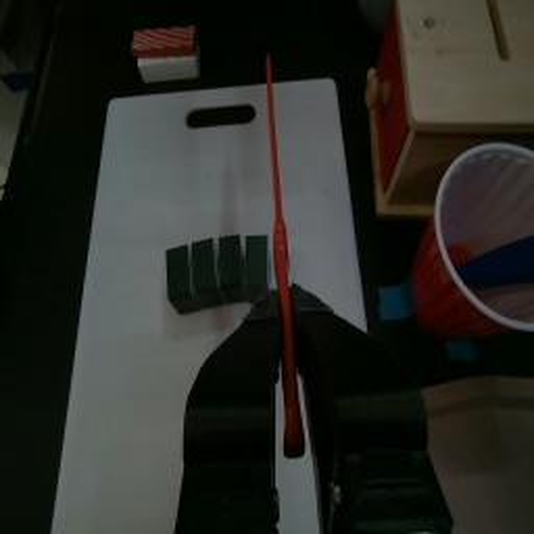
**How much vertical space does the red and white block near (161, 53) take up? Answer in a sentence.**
As it sits, the red and white block near (161, 53) is 3.2 cm tall.

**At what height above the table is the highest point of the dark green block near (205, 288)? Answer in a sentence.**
The top of the dark green block near (205, 288) is 4.0 cm above the table.

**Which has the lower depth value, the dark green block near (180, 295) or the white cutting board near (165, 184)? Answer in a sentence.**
Looking at the dark green block near (180, 295) and the white cutting board near (165, 184), what sits nearer the lens is the dark green block.

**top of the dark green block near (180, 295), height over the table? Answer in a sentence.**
Measured up from the table, the highest point of the dark green block near (180, 295) is at 4.0 cm.

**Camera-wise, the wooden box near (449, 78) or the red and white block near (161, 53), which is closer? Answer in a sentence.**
In the comparison between the wooden box near (449, 78) and the red and white block near (161, 53), the closer to the camera is the wooden box.

